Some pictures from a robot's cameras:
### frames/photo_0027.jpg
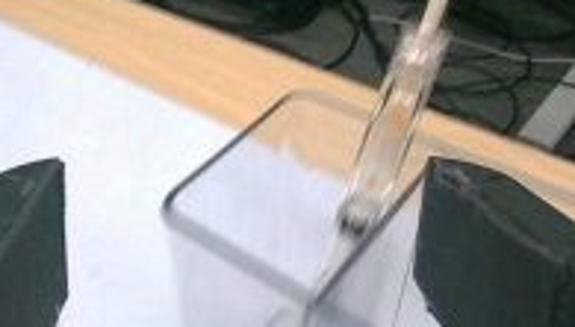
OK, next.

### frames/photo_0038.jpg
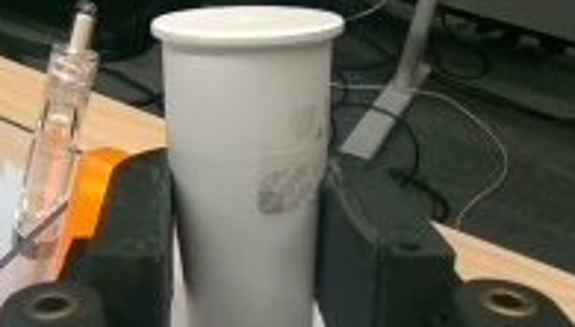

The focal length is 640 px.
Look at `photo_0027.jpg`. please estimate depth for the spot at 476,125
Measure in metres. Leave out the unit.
1.373
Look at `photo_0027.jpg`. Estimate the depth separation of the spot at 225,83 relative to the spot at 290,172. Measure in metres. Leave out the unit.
0.209
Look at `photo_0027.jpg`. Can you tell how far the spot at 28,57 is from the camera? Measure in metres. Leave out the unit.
0.383
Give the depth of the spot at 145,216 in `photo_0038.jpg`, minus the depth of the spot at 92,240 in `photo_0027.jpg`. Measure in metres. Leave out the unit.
-0.194
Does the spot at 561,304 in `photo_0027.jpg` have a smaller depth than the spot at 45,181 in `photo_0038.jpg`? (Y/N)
Y.
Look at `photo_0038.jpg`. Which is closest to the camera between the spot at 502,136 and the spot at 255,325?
spot at 255,325
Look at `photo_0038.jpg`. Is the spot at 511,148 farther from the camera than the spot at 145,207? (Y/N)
Y.
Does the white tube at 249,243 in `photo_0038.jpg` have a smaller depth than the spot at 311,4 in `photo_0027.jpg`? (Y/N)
Y.
